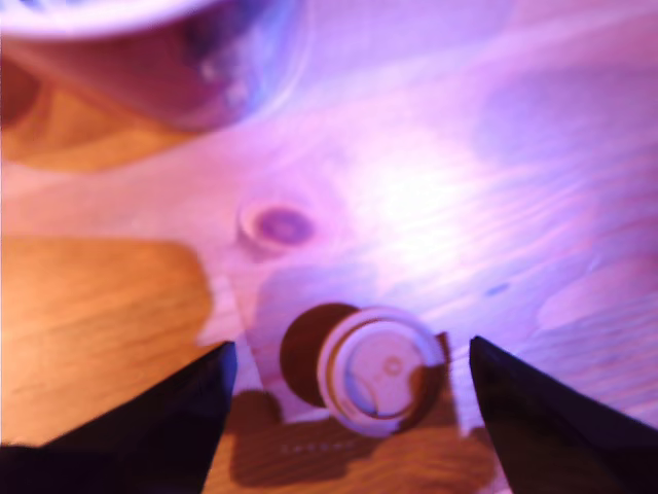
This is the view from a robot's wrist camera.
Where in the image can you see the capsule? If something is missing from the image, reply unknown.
(380, 372)
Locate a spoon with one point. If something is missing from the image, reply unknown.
unknown
